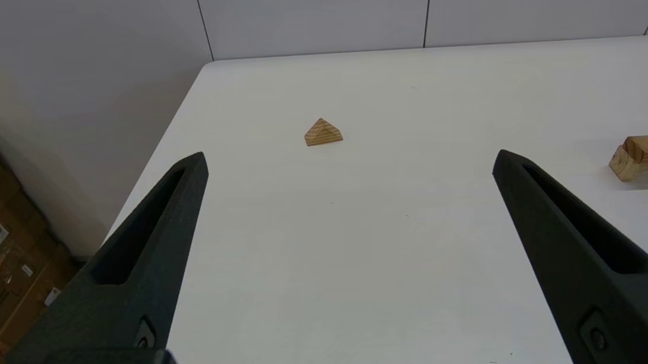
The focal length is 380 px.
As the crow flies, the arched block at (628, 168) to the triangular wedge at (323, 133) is 34 cm.
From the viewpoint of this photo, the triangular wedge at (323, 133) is 50 cm away.
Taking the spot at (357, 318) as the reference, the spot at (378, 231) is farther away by 7 cm.
